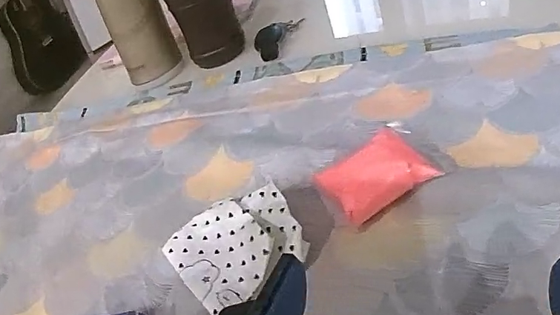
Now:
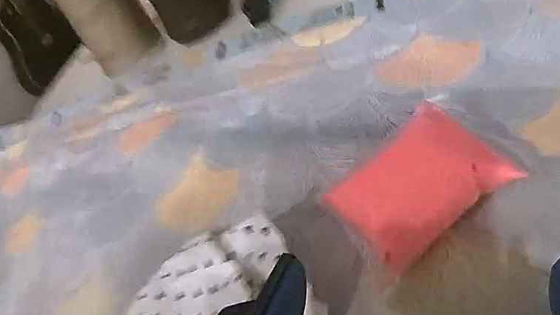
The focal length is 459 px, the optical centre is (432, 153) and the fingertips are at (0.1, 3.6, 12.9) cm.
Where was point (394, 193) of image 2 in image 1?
[356, 180]
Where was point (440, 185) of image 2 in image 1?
[387, 177]
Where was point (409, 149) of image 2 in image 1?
[370, 154]
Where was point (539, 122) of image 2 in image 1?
[461, 145]
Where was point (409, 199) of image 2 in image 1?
[365, 184]
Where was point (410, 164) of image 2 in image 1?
[370, 164]
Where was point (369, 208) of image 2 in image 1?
[340, 188]
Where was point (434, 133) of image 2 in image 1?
[388, 146]
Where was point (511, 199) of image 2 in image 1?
[432, 189]
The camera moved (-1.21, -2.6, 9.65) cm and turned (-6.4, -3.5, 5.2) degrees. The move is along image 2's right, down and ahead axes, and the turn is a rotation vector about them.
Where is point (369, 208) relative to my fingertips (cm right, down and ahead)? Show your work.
Match in image 1: (340, 188)
Lens distortion: small
Without the rotation = (340, 188) rotated by (6.4, 3.5, -5.2) degrees = (370, 143)
Parallax in y = 143 − 208 = -65 px
Pixels from centre = 143 − 153 = -10 px
Depth = (focal length × move down − pixels from centre × move ahead) / parallax = (459 × (-2.6) − (-10) × 9.65) / (-65) = (-1193.4 − (-96.5)) / (-65) = -1096.9 / (-65) = 16.9 cm
Right of the camera = (x − centre x) × depth / focal length = (369 − 432) × 16.9 / 459 = -2.3 cm
Down from the camera = (y − centre y) × depth / focal length = (208 − 153) × 16.9 / 459 = 2.0 cm
From the fingertips = (right, down, depth) − fingertips = (-2.3, 2.0, 16.9) − (0.1, 3.6, 12.9) = (-2.4, -1.6, 4.0) cm
Would closing now pinch that exact spot? no
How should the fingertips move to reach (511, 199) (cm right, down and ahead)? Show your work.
Match in image 1: (432, 189)
Lens distortion: small
Without the rotation = (432, 189) rotated by (6.4, 3.5, -5.2) degrees = (461, 136)
Parallax in y = 136 − 199 = -63 px
Pixels from centre = 136 − 153 = -17 px
Depth = (focal length × move down − pixels from centre × move ahead) / parallax = (459 × (-2.6) − (-17) × 9.65) / (-63) = (-1193.4 − (-164.05)) / (-63) = -1029.35 / (-63) = 16.3 cm
Right of the camera = (x − centre x) × depth / focal length = (511 − 432) × 16.3 / 459 = 2.8 cm
Down from the camera = (y − centre y) × depth / focal length = (199 − 153) × 16.3 / 459 = 1.6 cm
From the fingertips = (right, down, depth) − fingertips = (2.8, 1.6, 16.3) − (0.1, 3.6, 12.9) = (2.7, -2.0, 3.4) cm
Would closing now pinch that exact spot? no
